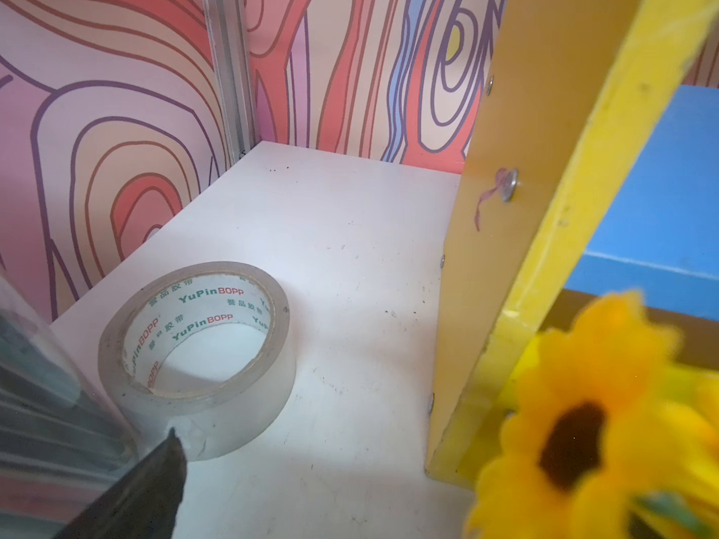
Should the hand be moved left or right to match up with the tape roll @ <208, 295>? left
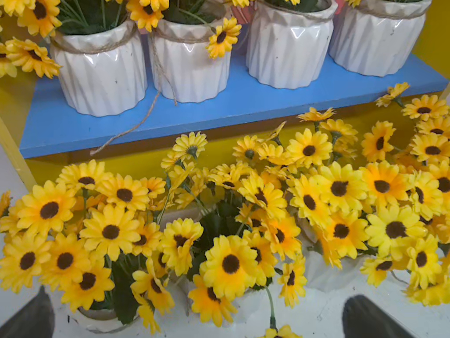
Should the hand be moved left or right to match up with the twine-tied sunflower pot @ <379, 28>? right
